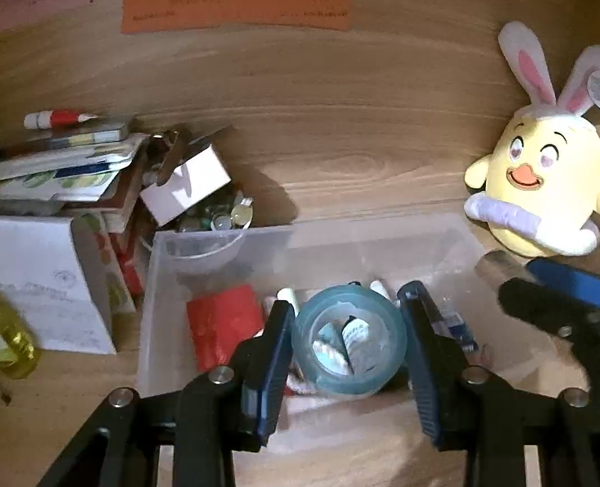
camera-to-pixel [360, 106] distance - 33.2 centimeters
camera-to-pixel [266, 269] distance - 29.2 centimeters
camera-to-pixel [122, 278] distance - 26.5 centimeters
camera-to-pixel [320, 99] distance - 31.9 centimeters
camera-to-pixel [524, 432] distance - 6.0 centimeters
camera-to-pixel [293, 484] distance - 18.7 centimeters
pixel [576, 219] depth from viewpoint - 28.0 centimeters
